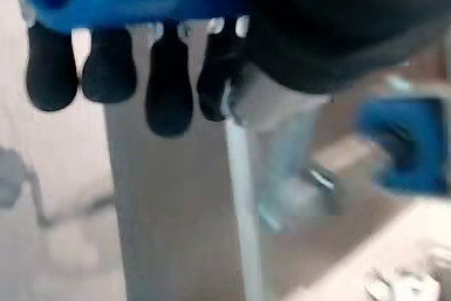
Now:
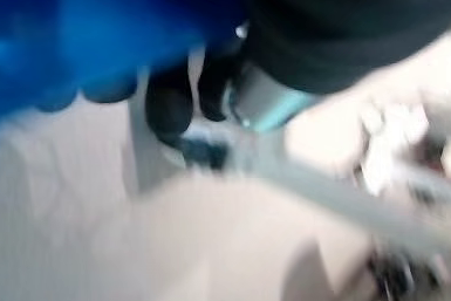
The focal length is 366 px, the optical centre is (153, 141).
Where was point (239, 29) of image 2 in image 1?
on the gripper
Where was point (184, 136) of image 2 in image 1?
out of view
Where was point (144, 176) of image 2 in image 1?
out of view
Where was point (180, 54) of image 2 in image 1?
on the gripper
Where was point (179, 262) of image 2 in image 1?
out of view
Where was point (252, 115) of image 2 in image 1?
on the gripper
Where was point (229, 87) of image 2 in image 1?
on the gripper
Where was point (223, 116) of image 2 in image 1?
on the gripper
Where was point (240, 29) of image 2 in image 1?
on the gripper
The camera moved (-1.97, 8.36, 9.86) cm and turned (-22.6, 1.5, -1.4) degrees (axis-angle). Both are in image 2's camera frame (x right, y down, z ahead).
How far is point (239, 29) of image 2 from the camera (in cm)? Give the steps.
Same point in image 1: it moves with the camera, so can't triangulate
Depth by eye ≈ 9.5 cm
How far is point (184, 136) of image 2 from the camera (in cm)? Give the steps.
Same point in image 1: out of view, so can't triangulate
Depth by eye ≈ 52.5 cm
